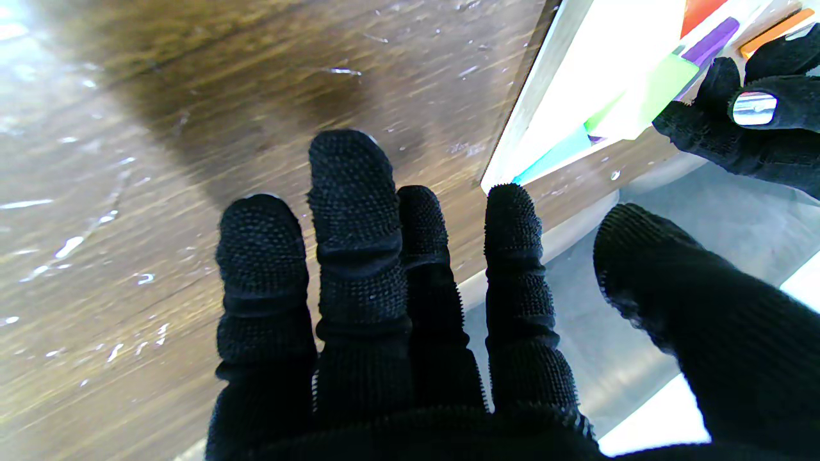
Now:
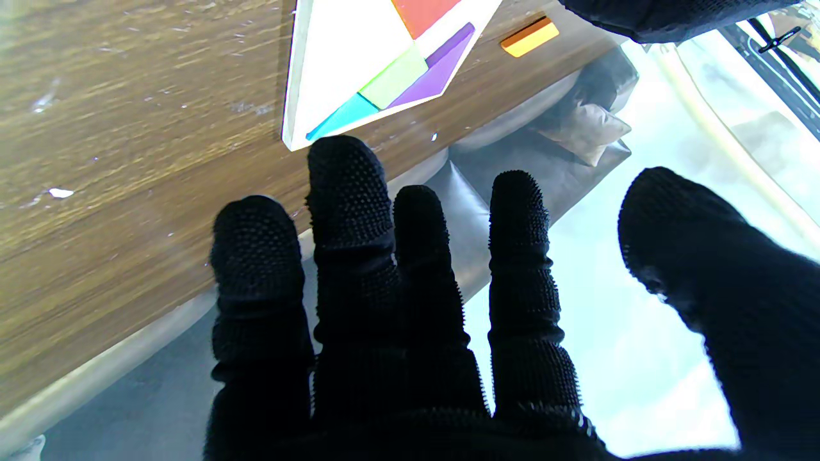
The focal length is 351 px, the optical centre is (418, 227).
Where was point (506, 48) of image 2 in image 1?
[745, 54]
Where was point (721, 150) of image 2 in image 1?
out of view
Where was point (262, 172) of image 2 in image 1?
[446, 225]
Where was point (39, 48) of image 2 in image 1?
[272, 72]
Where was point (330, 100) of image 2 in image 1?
[555, 133]
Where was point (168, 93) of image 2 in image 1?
[389, 132]
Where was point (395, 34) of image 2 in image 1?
[664, 32]
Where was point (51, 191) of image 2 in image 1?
hidden
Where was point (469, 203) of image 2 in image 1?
hidden
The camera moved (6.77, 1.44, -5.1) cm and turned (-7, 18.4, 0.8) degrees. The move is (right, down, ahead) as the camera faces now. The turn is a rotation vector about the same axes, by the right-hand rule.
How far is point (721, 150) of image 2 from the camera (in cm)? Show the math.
In image 1: out of view, so can't triangulate
Estimated depth: about 83.2 cm
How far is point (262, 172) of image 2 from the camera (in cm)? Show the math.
In image 1: (446, 225)
Lens distortion: small
With the camera's turn undone = (446, 225) rotated by (7, -18.4, -0.8) degrees = (331, 181)
Disparity in x = 331 - 262 = 69 px
Pixels from centre = 331 - 418 = -87 px
Depth = (focal length * move right - pixels from centre * move ahead) / disparity = (351 * 6.77 - (-87) * (-5.1)) / 69 = (2376.27 - 443.7) / 69 = 1932.57 / 69 = 28.0 cm
